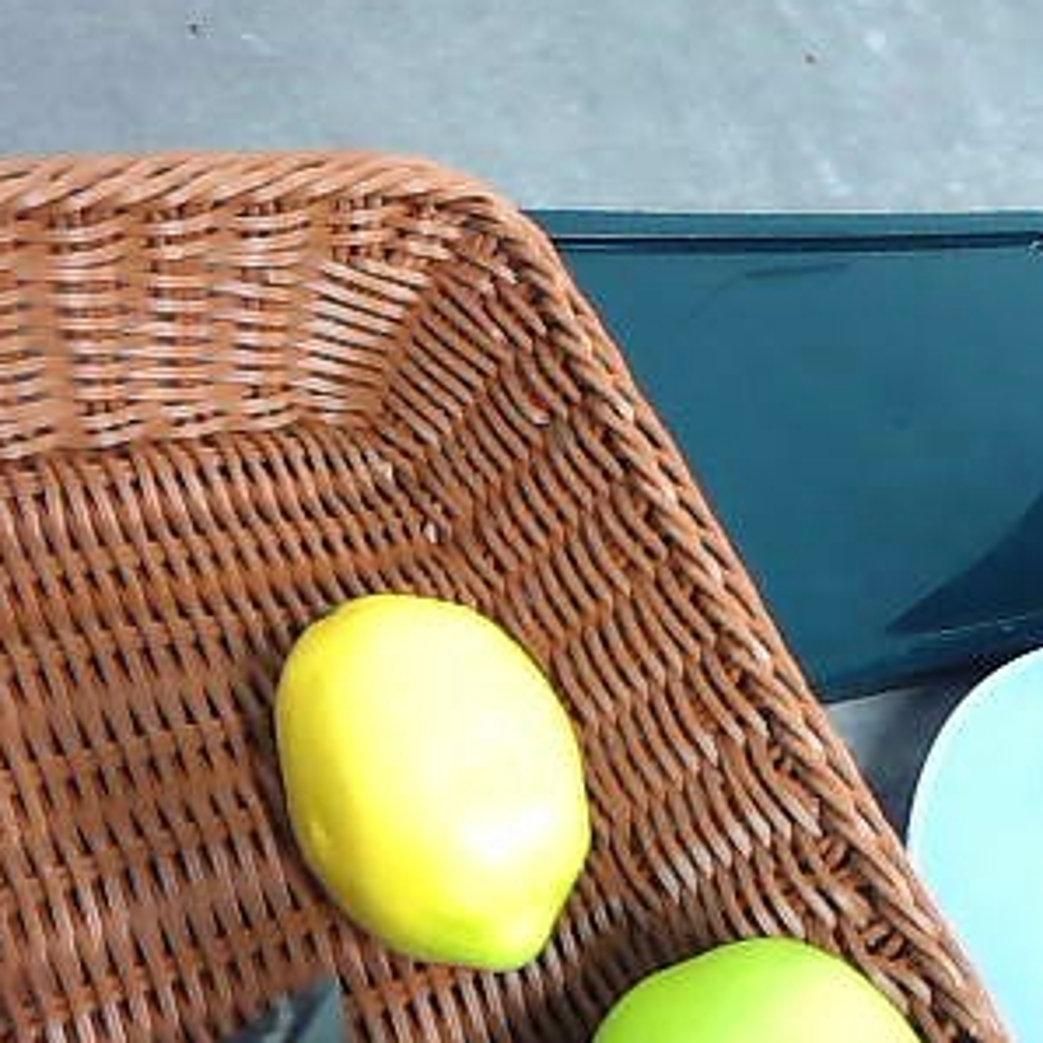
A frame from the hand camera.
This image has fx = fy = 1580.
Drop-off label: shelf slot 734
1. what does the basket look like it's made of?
It looks like woven wicker or a wicker-style plastic.
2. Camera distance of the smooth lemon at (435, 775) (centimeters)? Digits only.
29.0
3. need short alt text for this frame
A yellow fruit and part of a green one in a brown woven basket, with a dark teal container beside it.
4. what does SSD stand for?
Solid-state drive
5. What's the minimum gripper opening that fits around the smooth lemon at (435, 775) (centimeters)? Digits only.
5.7
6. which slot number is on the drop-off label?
The drop-off label says slot 734.
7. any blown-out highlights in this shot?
Yes, there's a bright, washed-out patch on the yellow fruit.
